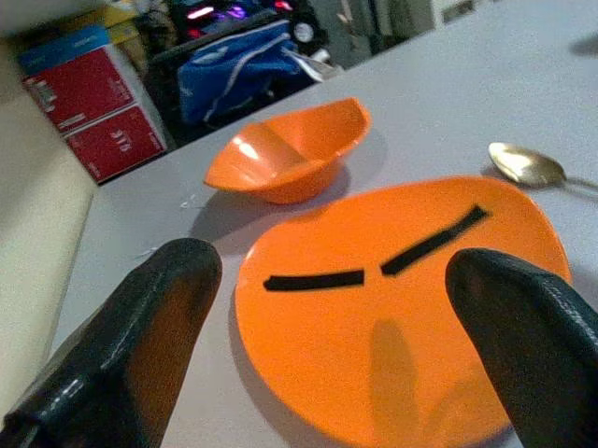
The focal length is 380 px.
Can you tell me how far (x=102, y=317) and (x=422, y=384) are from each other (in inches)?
7.17

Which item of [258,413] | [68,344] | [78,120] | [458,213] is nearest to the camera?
[68,344]

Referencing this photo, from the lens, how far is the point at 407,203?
0.328 m

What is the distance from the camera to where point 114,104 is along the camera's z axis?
69.9cm

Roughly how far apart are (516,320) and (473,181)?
25.7 centimetres

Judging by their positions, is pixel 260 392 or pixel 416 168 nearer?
pixel 260 392

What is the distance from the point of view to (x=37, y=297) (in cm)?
39.1

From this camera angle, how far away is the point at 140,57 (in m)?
1.022

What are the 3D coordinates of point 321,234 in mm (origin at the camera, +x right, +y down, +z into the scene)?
(15, 9, 332)

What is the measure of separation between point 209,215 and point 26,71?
49.3 cm

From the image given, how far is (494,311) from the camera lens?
3.24 inches

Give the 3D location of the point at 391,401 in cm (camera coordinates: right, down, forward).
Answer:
(4.5, 9.2, 19.9)

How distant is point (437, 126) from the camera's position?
1.438 ft

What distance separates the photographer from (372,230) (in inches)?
12.57

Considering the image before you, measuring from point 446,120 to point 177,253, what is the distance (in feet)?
1.399

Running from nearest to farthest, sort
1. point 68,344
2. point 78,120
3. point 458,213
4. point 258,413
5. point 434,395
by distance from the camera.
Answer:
point 68,344 < point 434,395 < point 258,413 < point 458,213 < point 78,120

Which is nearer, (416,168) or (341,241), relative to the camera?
(341,241)

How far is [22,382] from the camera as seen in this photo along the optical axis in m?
0.317

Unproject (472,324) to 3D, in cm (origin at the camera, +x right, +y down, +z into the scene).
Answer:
(4.1, 2.4, 9.3)

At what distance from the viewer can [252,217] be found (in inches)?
16.22

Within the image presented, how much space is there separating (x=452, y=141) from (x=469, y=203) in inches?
4.95

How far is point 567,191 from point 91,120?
0.735 meters
